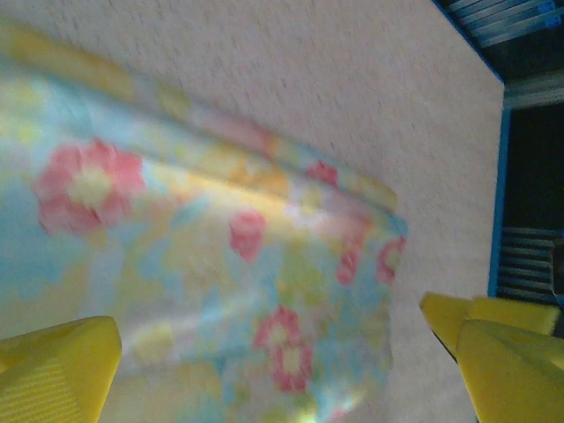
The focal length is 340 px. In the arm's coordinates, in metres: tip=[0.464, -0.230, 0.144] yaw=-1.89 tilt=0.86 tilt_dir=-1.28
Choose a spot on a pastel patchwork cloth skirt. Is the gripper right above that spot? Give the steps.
Pastel patchwork cloth skirt: at (238, 253)
Going straight down, the gripper lands at: (125, 269)
Offset right in the picture ~ 0.071 m
Offset up in the picture ~ 0.002 m
Picture right, in the arm's axes = (cos(yaw), sin(yaw)) = (cos(-1.89), sin(-1.89)) = (-0.314, -0.949)
Picture up, in the arm's axes = (-sin(yaw), cos(yaw)) = (0.949, -0.314)
Move = offset right * picture right + offset up * picture up = 0.071 * (-0.314, -0.949) + 0.002 * (0.949, -0.314) = (-0.020, -0.068) m
New position = tip + move = (0.464, -0.230) + (-0.020, -0.068) = (0.444, -0.298) m
Length of the move = sqrt((-0.020)**2 + (-0.068)**2) = 0.071 m
Lined up (within 0.02 m)? 0.071 >= 0.02, so no
